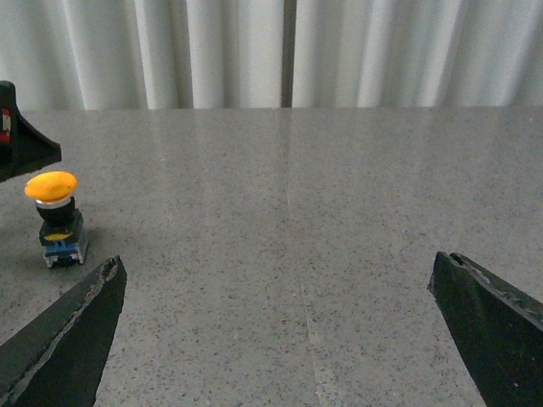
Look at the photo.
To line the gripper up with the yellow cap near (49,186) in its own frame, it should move 16 cm left and 8 cm down.
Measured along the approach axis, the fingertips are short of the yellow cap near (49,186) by 18 cm.
